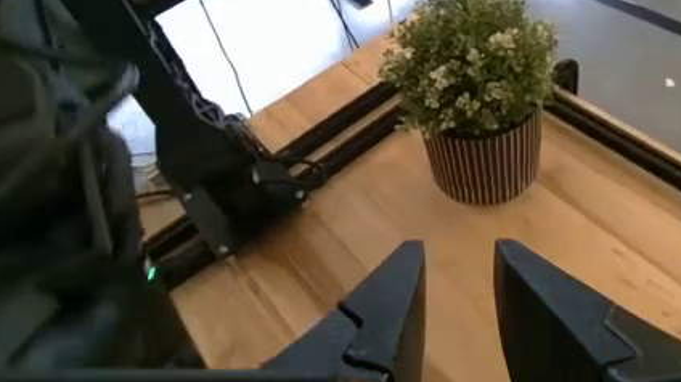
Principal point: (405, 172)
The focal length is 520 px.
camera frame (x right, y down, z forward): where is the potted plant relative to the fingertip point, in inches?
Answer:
(1.5, -4.7, 13.4)
